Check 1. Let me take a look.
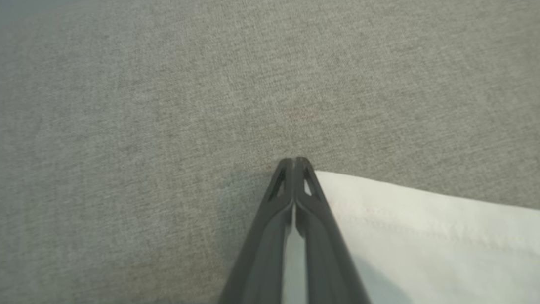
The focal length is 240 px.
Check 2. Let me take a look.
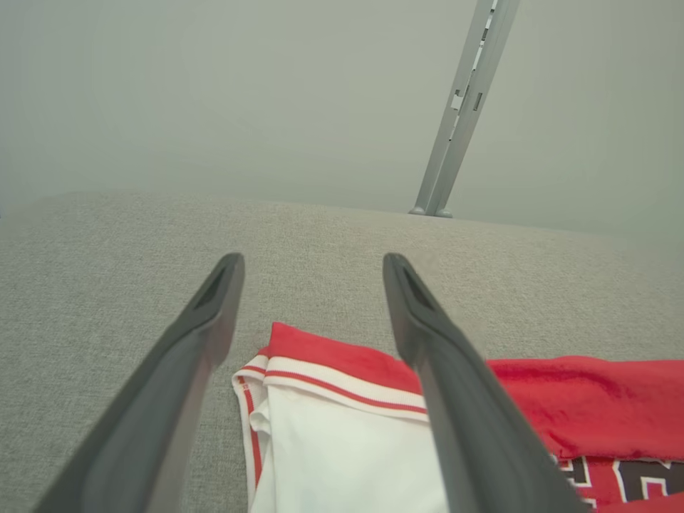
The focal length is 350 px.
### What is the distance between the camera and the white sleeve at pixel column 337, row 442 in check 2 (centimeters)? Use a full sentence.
Looking through the camera, the white sleeve at pixel column 337, row 442 in check 2 is about 18.0 centimetres away.

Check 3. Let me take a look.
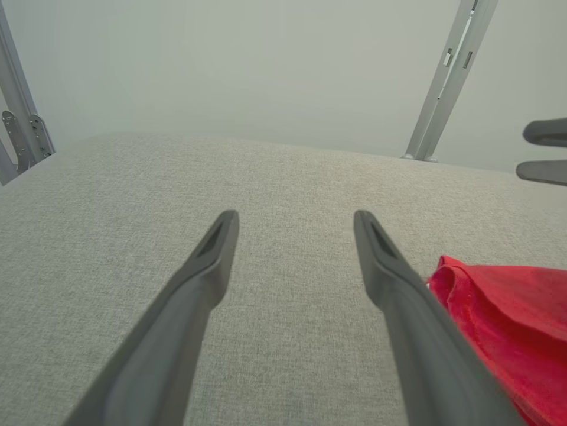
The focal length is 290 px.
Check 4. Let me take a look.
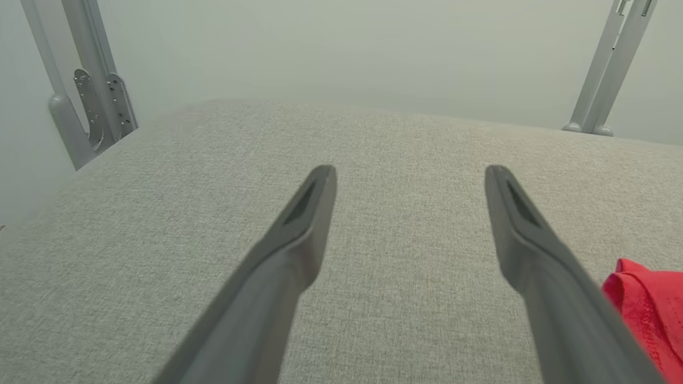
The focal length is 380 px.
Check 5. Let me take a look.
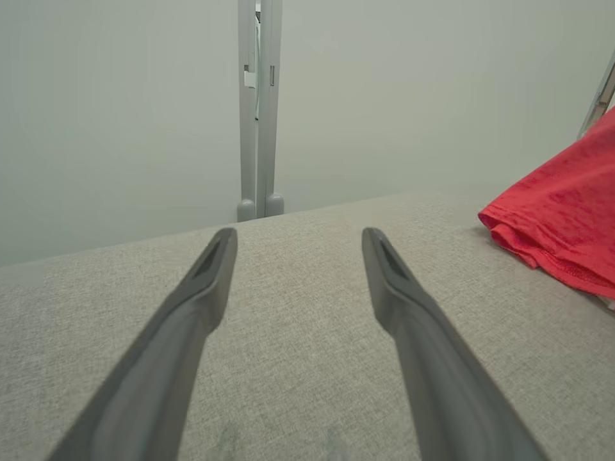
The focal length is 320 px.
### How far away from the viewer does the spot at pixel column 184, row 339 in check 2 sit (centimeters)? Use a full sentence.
From the look of it, the spot at pixel column 184, row 339 in check 2 is 7.1 centimetres from the camera.

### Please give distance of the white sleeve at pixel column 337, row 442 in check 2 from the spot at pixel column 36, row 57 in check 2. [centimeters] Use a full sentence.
The estimated distance from the spot at pixel column 36, row 57 in check 2 to the white sleeve at pixel column 337, row 442 in check 2 is 79.5 centimetres.

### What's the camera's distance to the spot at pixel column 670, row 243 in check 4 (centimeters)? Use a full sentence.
Seen from the camera, the spot at pixel column 670, row 243 in check 4 lies at a depth of 25.4 centimetres.

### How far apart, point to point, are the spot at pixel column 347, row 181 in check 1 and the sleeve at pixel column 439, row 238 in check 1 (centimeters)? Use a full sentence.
The distance from the spot at pixel column 347, row 181 in check 1 to the sleeve at pixel column 439, row 238 in check 1 is 4.2 centimetres.

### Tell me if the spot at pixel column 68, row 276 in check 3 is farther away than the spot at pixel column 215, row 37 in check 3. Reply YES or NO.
NO

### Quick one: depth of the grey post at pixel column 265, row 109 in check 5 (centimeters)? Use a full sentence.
The camera depth at the grey post at pixel column 265, row 109 in check 5 is 60.0 centimetres.

